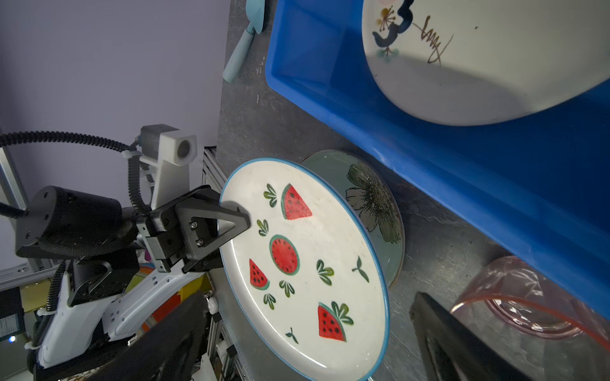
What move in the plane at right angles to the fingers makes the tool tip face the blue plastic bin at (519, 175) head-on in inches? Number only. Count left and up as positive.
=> [-6.7, +0.6]
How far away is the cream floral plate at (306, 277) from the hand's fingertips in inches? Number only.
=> 4.2
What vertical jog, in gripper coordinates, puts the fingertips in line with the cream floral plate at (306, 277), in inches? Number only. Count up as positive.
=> -2.9
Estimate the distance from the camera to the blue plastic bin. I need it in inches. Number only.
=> 6.7
